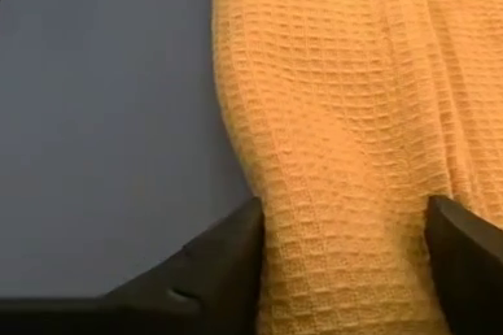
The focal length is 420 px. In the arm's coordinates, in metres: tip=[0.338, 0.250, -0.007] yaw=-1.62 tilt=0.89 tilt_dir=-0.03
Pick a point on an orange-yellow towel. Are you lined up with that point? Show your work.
Orange-yellow towel: at (471, 48)
Spot straight below the gripper: (352, 212)
Error right in the picture ≈ 0.042 m
Error up in the picture ≈ 0.057 m
Picture right, in the arm's axes = (cos(yaw), sin(yaw)) = (cos(-1.62), sin(-1.62)) = (-0.049, -0.999)
Picture up, in the arm's axes = (-sin(yaw), cos(yaw)) = (0.999, -0.049)
Move = error right × picture right + error up × picture up = 0.042 × (-0.049, -0.999) + 0.057 × (0.999, -0.049) = (0.055, -0.045) m
New position = tip + move = (0.338, 0.250) + (0.055, -0.045) = (0.393, 0.205) m
Distance to move = √(0.055² + (-0.045)²) = 0.071 m
Lined up (within 0.02 m)? 0.071 ≥ 0.02, so no
